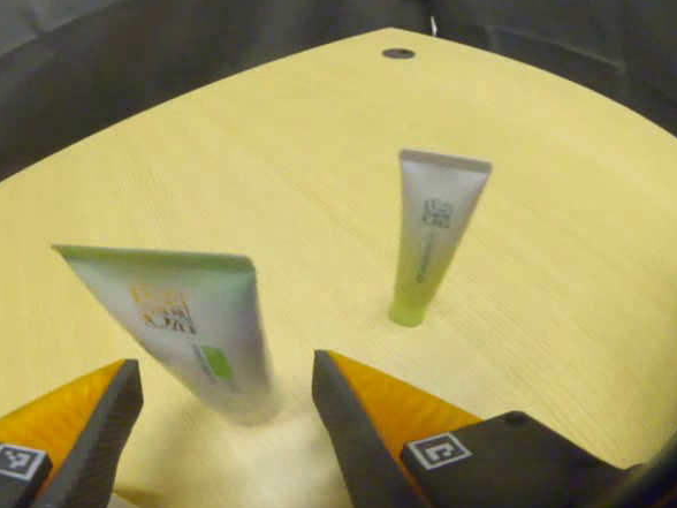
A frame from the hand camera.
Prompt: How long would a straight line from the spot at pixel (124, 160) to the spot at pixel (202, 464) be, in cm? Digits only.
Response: 41.1

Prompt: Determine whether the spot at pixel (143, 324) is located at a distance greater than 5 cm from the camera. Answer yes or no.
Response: yes

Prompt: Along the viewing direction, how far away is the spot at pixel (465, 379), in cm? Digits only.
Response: 20.2

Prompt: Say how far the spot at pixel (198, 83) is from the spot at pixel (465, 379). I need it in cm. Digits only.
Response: 77.2

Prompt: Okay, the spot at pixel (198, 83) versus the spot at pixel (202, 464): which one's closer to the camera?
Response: spot at pixel (202, 464)

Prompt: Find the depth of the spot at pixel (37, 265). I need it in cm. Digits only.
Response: 27.8

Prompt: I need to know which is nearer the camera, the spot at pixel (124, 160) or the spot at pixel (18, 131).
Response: spot at pixel (124, 160)

